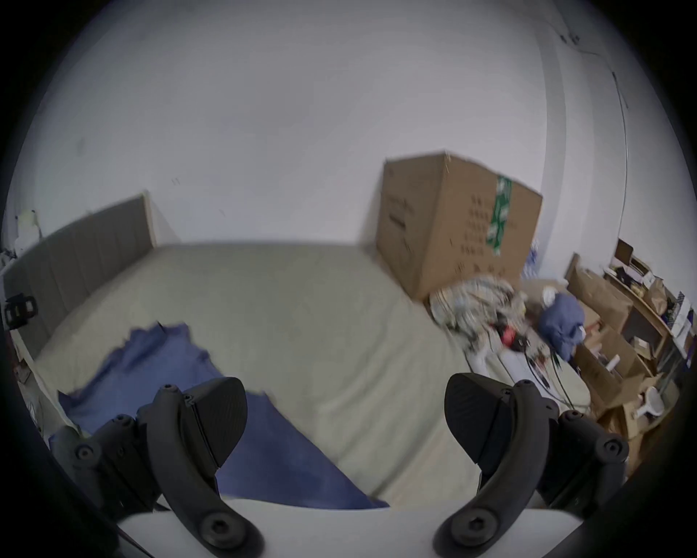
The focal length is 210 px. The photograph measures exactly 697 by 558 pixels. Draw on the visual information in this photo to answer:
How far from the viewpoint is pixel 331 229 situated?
3.807 ft

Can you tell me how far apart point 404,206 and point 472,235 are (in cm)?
31.2

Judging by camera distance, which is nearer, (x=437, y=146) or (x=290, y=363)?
(x=290, y=363)

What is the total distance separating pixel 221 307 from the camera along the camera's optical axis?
0.556 metres

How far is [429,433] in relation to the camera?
0.298 m

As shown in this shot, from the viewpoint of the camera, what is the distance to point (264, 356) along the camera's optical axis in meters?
0.432

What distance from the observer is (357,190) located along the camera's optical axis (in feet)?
3.514

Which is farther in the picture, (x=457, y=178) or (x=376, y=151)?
(x=376, y=151)

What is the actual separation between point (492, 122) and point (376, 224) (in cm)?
111.4

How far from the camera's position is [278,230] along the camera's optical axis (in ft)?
3.666

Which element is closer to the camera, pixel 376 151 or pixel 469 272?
pixel 469 272

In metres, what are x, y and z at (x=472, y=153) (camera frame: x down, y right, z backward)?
(-0.800, 0.784, -0.998)

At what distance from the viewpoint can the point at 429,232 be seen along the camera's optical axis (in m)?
0.613

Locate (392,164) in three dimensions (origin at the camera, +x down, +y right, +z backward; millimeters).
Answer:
(-584, 219, -926)

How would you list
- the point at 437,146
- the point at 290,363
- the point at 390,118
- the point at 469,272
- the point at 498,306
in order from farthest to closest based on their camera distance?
the point at 437,146 > the point at 390,118 > the point at 469,272 > the point at 498,306 > the point at 290,363

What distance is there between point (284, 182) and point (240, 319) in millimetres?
788

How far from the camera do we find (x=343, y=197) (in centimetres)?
108.3

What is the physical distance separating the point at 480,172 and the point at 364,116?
0.714 m

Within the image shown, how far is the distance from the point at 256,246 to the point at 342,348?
31.17 inches

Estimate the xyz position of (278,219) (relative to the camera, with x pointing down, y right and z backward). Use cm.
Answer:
(-33.9, -39.7, -108.8)

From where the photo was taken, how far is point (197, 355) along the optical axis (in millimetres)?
381

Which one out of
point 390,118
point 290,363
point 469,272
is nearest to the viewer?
point 290,363

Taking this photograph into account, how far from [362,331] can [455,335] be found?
28.2 cm
